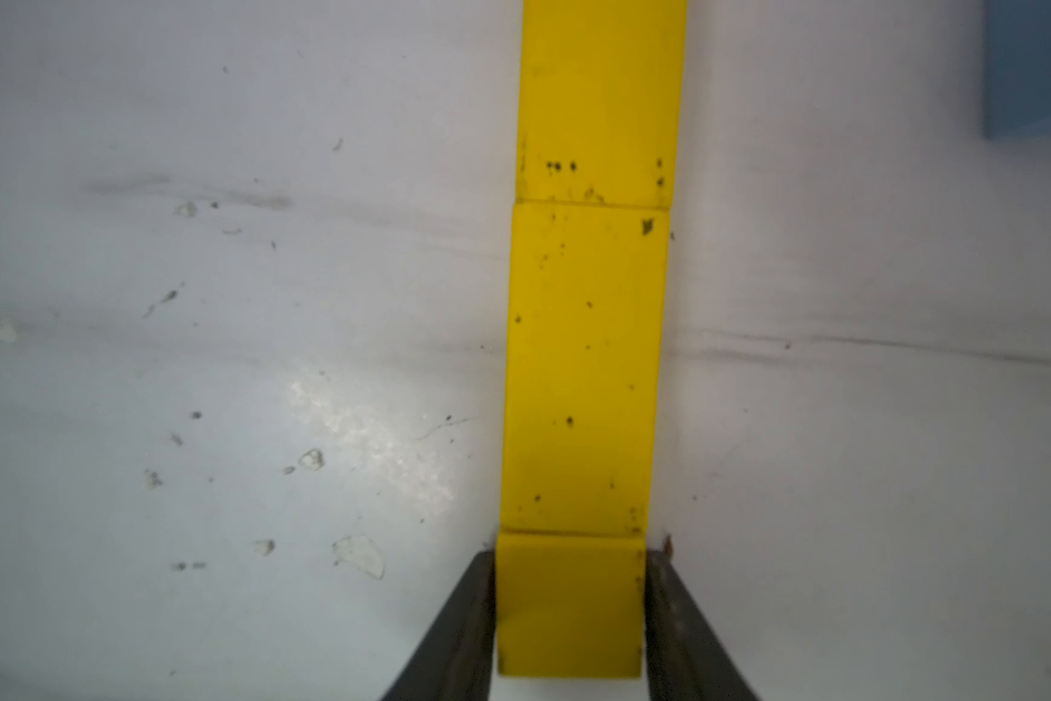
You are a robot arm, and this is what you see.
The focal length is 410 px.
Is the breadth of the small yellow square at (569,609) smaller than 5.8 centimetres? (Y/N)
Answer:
Y.
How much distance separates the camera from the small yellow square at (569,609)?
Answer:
0.083 metres.
